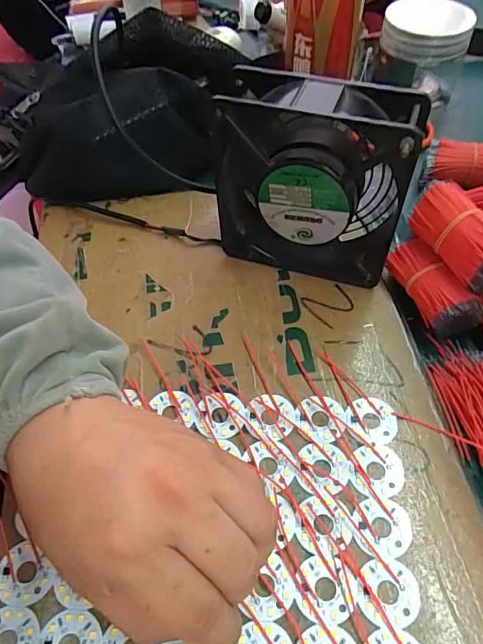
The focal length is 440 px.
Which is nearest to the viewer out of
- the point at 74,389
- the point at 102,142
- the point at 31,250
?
the point at 74,389

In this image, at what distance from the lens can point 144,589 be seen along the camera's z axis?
0.500ft

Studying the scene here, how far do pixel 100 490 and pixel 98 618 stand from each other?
0.095 m

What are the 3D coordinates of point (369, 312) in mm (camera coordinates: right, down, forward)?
(91, -6, 313)

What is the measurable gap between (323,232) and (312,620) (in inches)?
8.90

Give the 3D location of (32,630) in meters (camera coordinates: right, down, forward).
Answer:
(-0.102, 0.150, 0.207)

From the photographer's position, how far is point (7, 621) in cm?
21.0

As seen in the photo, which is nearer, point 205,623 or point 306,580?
point 205,623

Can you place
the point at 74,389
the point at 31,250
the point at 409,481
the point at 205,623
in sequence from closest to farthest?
1. the point at 205,623
2. the point at 74,389
3. the point at 409,481
4. the point at 31,250

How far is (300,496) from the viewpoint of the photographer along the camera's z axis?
9.40 inches

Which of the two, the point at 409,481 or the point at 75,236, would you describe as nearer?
the point at 409,481

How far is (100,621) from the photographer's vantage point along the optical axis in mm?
208

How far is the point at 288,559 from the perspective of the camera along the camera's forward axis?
0.220 metres

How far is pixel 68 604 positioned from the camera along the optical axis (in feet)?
0.699

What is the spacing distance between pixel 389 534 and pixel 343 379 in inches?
3.77

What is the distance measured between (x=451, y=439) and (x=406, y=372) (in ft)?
0.166

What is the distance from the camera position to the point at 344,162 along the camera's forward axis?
0.887 feet

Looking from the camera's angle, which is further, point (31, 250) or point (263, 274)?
point (263, 274)

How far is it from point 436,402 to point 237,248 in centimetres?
18.0

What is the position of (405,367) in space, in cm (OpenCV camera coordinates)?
(10.8, 3.0, 28.7)

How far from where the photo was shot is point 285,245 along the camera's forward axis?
0.336 m

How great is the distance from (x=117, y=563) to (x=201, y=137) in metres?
0.340

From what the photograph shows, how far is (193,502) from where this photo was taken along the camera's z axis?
0.168 m
